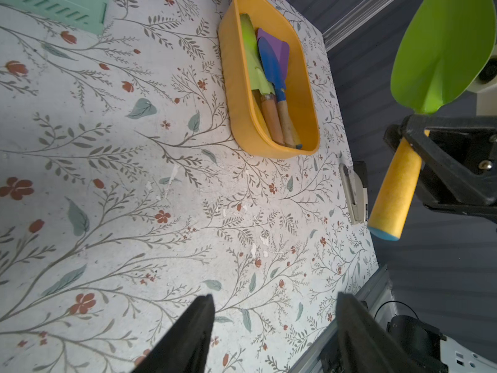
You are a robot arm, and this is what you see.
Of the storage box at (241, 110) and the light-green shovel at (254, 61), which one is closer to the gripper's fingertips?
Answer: the storage box
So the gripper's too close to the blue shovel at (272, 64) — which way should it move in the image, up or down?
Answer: down
